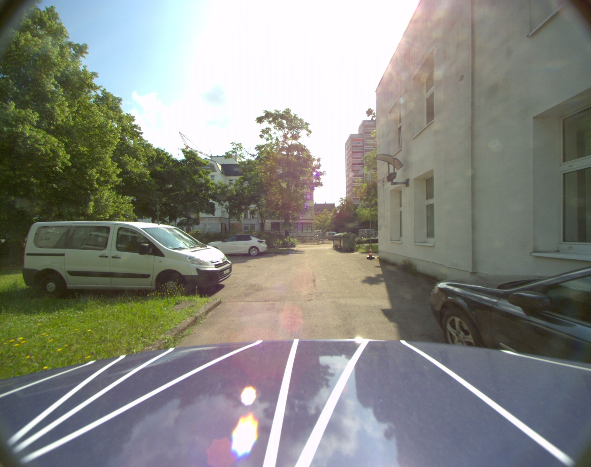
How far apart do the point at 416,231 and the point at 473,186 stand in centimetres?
343

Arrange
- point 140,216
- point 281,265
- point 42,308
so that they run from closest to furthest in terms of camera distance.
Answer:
1. point 42,308
2. point 281,265
3. point 140,216

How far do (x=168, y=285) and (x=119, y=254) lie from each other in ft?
5.45

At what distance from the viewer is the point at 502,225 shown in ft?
12.9

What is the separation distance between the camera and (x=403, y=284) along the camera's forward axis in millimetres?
6601

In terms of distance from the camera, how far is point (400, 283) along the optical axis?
6.67 m

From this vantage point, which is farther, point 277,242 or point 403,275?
point 277,242

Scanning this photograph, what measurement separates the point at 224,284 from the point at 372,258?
1011 cm

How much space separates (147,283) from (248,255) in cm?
998

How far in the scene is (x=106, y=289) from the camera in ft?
15.5

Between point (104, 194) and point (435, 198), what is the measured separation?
49.3 ft

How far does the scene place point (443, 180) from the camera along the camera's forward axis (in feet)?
19.7

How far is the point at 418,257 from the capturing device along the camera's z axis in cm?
710

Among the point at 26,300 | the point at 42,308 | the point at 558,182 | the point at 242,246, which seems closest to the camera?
the point at 558,182

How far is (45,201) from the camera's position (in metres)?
9.23

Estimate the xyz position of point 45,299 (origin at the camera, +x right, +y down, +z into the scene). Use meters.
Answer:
(-5.68, 1.44, 4.68)

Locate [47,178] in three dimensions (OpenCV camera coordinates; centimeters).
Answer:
(-1212, -276, 1008)

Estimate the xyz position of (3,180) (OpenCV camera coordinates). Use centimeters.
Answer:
(-1121, -211, 794)

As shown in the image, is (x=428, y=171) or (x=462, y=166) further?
(x=428, y=171)

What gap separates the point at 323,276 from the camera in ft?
26.5

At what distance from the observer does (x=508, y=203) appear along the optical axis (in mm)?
3846

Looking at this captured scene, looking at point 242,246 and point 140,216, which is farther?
point 140,216

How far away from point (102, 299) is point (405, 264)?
30.6 feet
